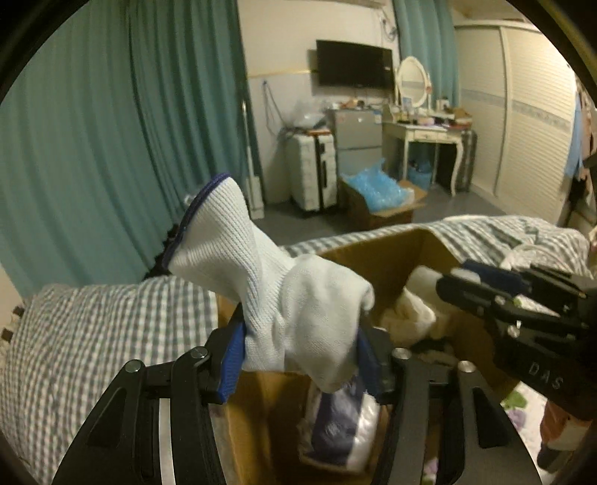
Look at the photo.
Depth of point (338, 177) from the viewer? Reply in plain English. From the viewpoint of this photo, point (338, 177) is 1.62 meters away.
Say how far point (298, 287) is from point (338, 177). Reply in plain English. A string stretched from point (298, 287) to point (338, 177) would measure 1.64 meters.
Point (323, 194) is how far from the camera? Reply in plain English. In this image, the depth of point (323, 194) is roughly 1.68 meters.
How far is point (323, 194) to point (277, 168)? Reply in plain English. Straight-line distance, point (323, 194) to point (277, 168): 0.51 meters.
